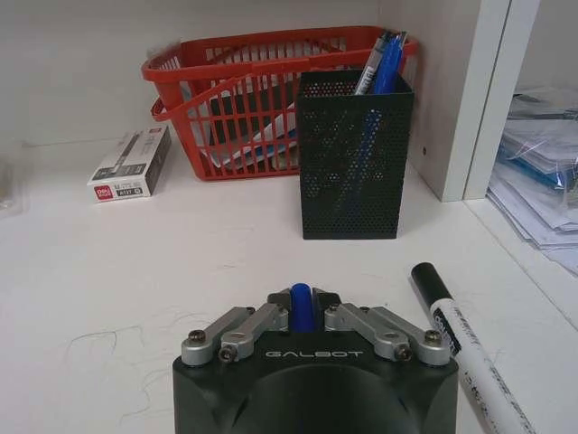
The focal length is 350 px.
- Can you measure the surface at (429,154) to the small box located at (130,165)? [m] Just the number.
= 0.294
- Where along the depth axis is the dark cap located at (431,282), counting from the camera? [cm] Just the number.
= 21.3
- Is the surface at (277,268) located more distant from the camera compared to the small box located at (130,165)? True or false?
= false
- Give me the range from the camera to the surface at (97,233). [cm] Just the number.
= 30.9
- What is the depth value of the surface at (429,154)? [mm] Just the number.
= 320
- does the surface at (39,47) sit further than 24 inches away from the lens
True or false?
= false
